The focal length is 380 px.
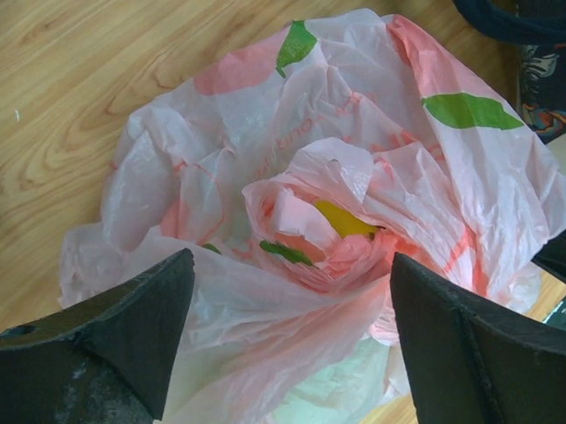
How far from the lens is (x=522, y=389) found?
0.063m

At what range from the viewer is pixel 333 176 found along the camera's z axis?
146mm

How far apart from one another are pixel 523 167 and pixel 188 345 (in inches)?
5.97

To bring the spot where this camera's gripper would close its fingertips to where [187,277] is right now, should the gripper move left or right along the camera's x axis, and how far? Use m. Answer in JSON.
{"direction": "left", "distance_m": 0.039}

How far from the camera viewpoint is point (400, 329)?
0.135 meters

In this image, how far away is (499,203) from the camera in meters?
0.145

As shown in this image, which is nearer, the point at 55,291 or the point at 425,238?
the point at 425,238

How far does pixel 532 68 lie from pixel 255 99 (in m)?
0.201

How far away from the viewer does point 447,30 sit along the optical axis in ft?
1.043

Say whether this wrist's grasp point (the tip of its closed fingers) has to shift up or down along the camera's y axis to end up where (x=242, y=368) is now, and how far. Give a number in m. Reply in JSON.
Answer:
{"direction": "down", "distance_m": 0.046}

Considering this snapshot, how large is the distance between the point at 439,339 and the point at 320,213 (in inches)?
2.55

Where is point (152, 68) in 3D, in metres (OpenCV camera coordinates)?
(-0.093, -0.103, 0.276)

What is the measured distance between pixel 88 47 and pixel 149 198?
5.66 inches

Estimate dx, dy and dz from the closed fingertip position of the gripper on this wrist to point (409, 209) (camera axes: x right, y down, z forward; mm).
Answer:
(47, -20, 1)

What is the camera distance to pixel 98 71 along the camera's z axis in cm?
26.9

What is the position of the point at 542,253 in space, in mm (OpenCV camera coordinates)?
(122, 20, 175)

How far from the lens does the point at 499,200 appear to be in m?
0.145

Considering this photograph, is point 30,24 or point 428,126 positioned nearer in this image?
point 428,126

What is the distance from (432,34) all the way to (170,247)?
285 millimetres

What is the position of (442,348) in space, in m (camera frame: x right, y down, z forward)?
(0.041, 0.035, 0.097)

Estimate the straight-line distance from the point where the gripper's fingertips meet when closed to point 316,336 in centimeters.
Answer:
3.2

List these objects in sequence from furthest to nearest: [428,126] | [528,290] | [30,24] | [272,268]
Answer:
[30,24] > [528,290] > [428,126] > [272,268]

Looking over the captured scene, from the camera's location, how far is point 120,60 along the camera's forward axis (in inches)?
10.69

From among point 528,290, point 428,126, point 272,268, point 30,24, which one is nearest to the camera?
point 272,268

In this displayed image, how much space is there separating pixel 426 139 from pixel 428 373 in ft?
0.339

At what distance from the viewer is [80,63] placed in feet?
0.876

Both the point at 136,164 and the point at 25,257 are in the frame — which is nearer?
the point at 136,164
